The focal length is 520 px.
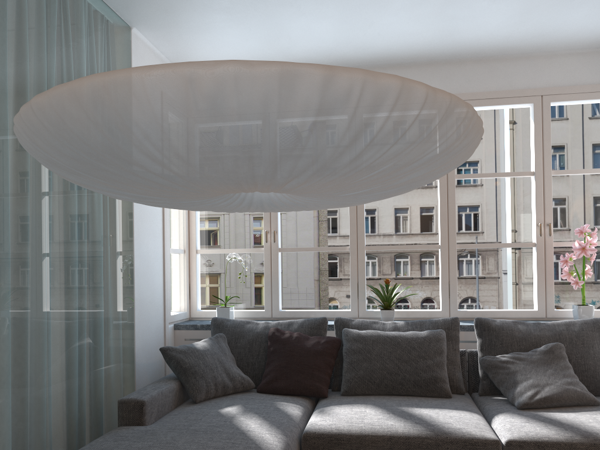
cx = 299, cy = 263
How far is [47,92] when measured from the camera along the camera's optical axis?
119 centimetres

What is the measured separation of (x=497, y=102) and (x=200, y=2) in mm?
2257

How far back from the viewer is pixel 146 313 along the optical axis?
350cm

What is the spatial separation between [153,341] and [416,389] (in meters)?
1.79

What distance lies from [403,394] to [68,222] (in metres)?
2.11

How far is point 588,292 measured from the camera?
4699cm

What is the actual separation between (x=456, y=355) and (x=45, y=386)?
7.71ft

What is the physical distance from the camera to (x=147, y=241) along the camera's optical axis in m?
3.52

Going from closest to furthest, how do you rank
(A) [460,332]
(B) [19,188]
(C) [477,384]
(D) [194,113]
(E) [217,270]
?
(D) [194,113] → (B) [19,188] → (C) [477,384] → (A) [460,332] → (E) [217,270]

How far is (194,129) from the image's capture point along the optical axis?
3.77 feet

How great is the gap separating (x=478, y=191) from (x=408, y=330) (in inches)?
2161

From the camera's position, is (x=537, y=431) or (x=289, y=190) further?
(x=537, y=431)

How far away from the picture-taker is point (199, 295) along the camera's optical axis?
1612 inches

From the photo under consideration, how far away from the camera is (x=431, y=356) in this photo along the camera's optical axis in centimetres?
316

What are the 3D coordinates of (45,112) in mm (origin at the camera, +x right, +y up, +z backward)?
(-600, 356, -1222)

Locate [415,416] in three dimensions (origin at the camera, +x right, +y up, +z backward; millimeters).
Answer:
(600, -797, -2701)

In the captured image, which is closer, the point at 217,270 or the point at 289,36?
the point at 289,36

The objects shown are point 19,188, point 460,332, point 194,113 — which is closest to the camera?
point 194,113

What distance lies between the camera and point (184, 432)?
2.47 metres

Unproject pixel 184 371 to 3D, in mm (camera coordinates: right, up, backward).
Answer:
(-690, -646, -3103)

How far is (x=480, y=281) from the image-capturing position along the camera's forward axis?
54086mm

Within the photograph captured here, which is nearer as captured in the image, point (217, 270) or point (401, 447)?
point (401, 447)

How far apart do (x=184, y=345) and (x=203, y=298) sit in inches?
2429
